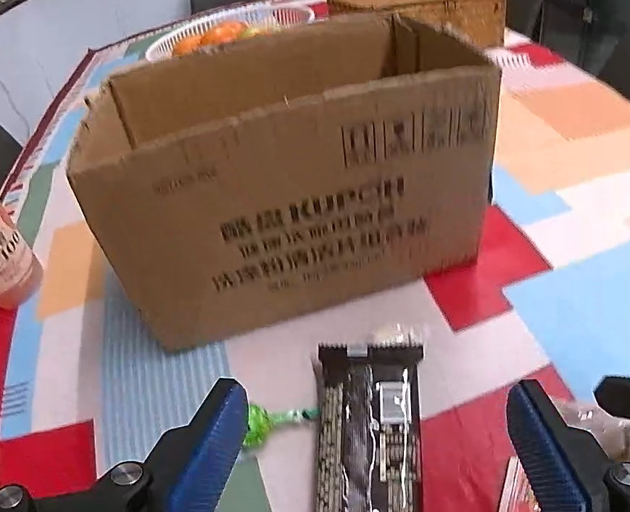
<question>Guess how far the surface at 458,247 is from the lens. No need to be exact. Tell me briefly.</question>
<answer>Around 29 cm.</answer>
<question>which one closer to camera, the patchwork tablecloth at 599,228 or the dark bar at 372,452? Tell me briefly.</question>
<answer>It looks like the dark bar is nearer.</answer>
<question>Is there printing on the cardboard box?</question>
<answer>Yes, there is dark printing on its side.</answer>
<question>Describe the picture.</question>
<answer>An open cardboard box stands on a colorful patchwork tablecloth, with a dark wrapped bar in front of it between the gripper's fingers and a basket of orange fruit behind it.</answer>
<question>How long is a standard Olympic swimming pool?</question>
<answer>An Olympic swimming pool is 50 meters long.</answer>
<question>Which is closest to the camera between the open box at 280,191 and the surface at 383,62? Tell me briefly.</question>
<answer>the open box at 280,191</answer>
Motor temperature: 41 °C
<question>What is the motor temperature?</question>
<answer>41 °C</answer>
<question>How far are the open box at 280,191 and the dark bar at 372,452 from each other? No need to be exact. Tell me briefly.</question>
<answer>About 14 cm.</answer>
